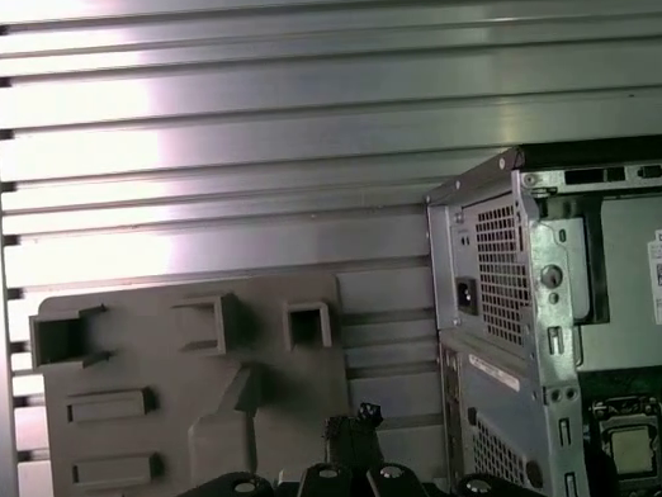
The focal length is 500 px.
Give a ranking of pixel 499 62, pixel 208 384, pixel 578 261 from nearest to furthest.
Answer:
pixel 578 261 < pixel 208 384 < pixel 499 62

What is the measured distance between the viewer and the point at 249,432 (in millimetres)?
232

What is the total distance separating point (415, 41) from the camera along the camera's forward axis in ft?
1.266

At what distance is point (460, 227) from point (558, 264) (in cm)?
13.5

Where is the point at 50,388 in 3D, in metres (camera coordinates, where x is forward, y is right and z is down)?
(0.358, -0.204, 0.102)

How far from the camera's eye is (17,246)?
366mm

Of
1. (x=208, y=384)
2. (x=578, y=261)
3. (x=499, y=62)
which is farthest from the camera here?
(x=499, y=62)

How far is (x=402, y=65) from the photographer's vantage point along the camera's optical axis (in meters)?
0.385

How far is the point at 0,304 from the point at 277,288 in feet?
0.674

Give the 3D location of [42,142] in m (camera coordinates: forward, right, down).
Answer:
(0.369, -0.217, -0.080)

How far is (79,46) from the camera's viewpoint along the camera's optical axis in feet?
1.219

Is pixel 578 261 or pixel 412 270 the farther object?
pixel 412 270

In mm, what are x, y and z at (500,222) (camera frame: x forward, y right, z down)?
(278, 93, -14)

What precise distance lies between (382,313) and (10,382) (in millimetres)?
280

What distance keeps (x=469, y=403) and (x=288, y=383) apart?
0.426ft

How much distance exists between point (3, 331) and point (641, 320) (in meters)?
0.405

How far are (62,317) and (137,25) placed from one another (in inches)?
8.77

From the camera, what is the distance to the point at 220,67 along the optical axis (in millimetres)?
377

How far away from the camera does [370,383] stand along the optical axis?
378 mm

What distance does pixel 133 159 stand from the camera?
372 millimetres

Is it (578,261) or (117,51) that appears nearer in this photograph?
(578,261)

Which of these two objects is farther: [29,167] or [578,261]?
[29,167]

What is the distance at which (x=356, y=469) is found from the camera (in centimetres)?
12.3
